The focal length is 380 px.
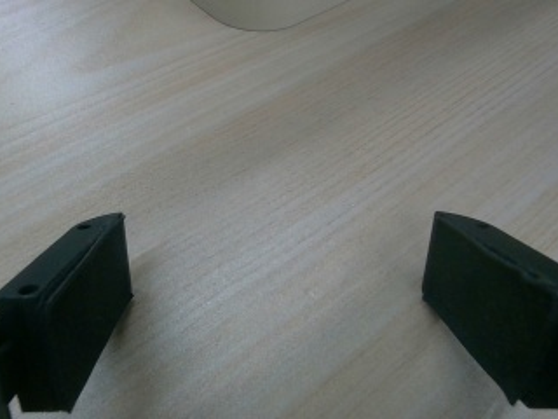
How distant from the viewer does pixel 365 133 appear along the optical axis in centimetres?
13.4

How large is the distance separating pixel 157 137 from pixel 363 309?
8.5 centimetres

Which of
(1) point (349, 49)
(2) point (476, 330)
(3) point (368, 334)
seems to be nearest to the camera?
(2) point (476, 330)

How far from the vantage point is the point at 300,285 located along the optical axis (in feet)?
0.347

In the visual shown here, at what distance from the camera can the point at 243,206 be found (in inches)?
4.57

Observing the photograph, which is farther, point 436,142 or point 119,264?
point 436,142

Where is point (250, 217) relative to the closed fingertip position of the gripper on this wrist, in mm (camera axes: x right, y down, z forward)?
(-9, -5, 1)

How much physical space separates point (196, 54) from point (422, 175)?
0.096 metres

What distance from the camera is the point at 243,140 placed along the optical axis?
128mm

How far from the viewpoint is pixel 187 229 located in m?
0.111

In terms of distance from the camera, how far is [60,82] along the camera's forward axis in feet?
0.442

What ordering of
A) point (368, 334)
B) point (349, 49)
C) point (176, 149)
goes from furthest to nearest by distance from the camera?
1. point (349, 49)
2. point (176, 149)
3. point (368, 334)

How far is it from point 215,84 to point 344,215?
6.9 cm

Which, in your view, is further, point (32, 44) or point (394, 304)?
point (32, 44)

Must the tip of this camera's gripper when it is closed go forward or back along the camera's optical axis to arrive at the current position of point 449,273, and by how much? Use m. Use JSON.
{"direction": "back", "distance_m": 0.030}

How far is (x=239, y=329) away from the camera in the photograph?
99mm

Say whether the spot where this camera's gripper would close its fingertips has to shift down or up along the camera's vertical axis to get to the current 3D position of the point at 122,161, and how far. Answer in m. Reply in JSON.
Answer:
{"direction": "up", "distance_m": 0.023}

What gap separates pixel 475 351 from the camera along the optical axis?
7.9 cm

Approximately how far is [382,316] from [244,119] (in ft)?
0.255

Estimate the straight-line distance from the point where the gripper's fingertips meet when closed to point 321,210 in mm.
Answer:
15

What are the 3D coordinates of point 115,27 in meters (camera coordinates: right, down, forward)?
(-0.068, -0.076, 0.151)

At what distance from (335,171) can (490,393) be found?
0.073 metres

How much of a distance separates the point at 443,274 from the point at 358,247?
0.099 feet

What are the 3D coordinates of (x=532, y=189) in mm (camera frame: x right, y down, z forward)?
(82, -6, 128)

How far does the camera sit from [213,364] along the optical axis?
0.094m

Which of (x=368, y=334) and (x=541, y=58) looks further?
(x=541, y=58)

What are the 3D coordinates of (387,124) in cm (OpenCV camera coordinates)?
(3.8, -3.0, 13.7)
